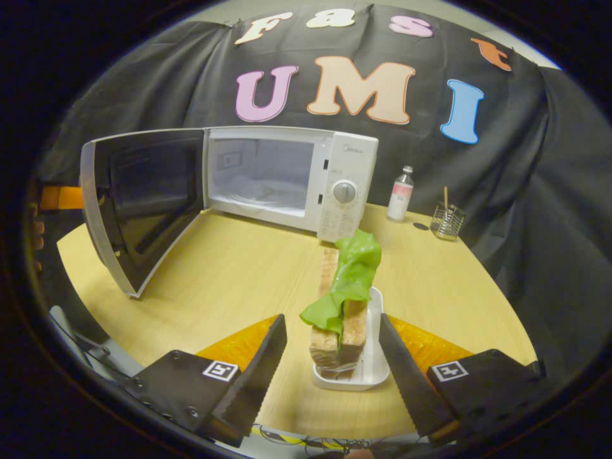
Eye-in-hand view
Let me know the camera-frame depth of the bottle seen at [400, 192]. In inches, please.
~21.0 in

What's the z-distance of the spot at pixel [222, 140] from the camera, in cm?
~42.0 cm

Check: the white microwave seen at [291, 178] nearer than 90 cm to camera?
yes

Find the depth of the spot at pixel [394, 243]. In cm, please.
~45.9 cm

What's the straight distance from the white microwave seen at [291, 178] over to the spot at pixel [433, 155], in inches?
~19.7 in

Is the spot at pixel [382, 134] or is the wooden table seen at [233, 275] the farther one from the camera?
the spot at pixel [382, 134]

